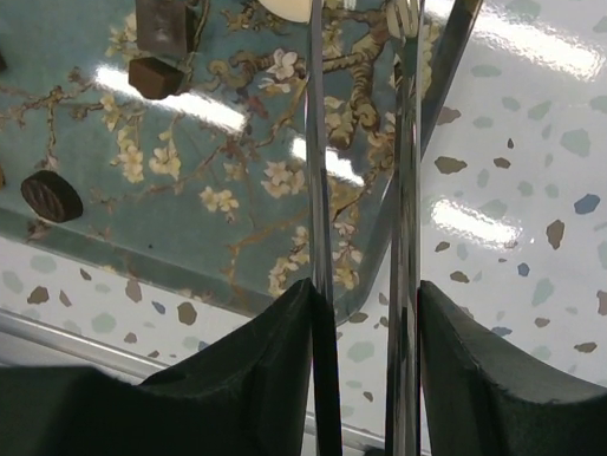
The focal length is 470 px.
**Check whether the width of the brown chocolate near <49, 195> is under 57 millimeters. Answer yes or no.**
yes

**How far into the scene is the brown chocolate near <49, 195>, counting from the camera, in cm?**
approx. 28.7 centimeters

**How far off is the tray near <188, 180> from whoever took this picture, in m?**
approx. 0.291 meters

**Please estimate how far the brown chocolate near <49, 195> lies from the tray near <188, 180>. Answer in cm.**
approx. 8.7 centimeters

